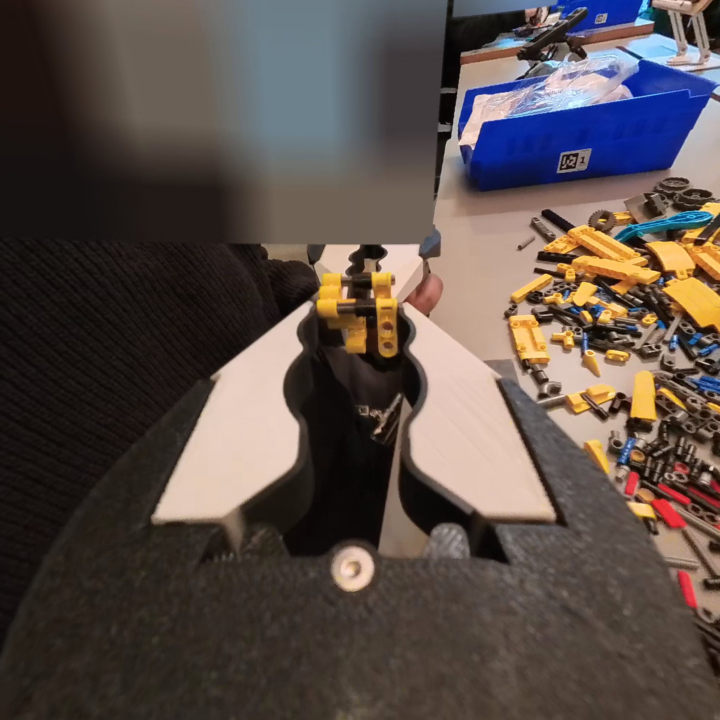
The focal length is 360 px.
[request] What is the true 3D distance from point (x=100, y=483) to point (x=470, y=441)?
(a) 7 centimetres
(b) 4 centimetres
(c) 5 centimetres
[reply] (a) 7 centimetres
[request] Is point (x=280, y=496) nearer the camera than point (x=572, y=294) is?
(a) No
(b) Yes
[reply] (b) Yes
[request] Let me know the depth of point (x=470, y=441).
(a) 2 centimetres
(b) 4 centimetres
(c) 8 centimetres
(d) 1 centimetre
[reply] (c) 8 centimetres
